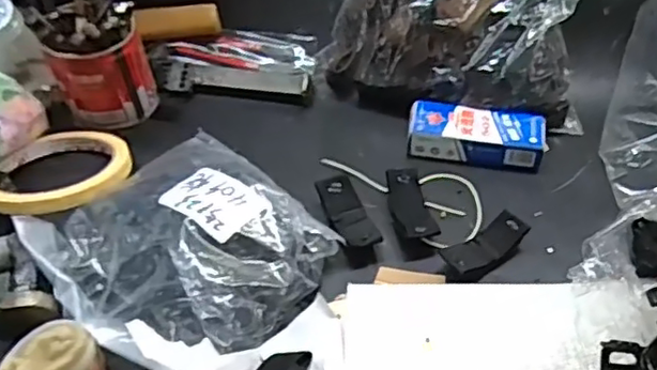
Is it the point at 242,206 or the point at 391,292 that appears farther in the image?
the point at 242,206

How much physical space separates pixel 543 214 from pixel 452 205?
6.9 cm

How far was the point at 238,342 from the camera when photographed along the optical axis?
380 mm

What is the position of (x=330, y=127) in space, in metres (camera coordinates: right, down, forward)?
(0.006, -0.045, 0.550)

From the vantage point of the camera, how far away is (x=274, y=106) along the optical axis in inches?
22.23

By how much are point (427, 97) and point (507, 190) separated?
10.2cm

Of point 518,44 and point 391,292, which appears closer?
point 391,292

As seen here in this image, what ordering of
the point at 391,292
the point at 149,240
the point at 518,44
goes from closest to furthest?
the point at 391,292 < the point at 149,240 < the point at 518,44

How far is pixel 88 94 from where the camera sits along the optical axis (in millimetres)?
526

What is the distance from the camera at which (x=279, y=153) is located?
523 millimetres

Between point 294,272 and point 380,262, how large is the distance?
68 millimetres

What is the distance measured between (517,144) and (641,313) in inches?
7.33

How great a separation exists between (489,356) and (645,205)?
0.124 meters

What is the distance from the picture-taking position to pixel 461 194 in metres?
0.488

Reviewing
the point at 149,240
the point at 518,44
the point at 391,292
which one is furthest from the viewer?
the point at 518,44

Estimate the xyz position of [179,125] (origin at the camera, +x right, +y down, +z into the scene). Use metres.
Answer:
(-0.109, -0.043, 0.548)

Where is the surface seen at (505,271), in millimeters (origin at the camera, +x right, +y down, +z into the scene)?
(125, 61, 441)

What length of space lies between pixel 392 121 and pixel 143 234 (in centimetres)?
22.8

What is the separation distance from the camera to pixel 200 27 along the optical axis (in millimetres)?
578

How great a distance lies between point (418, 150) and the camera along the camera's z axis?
515mm

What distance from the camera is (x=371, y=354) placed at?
1.133ft

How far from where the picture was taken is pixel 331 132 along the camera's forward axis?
0.546m
